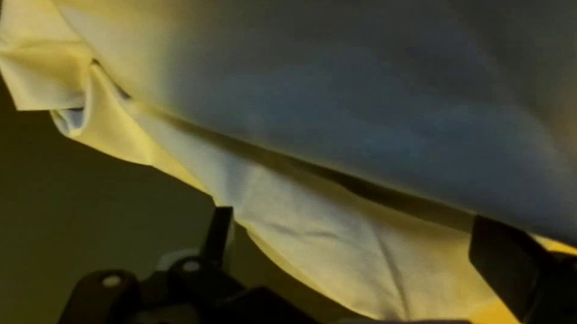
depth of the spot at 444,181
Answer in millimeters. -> 131mm
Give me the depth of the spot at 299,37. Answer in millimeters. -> 138mm
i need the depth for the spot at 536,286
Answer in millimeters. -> 123mm
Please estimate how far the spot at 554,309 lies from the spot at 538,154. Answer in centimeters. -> 4.3cm
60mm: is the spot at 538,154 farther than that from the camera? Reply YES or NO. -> YES
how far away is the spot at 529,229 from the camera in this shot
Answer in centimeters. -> 12.7cm
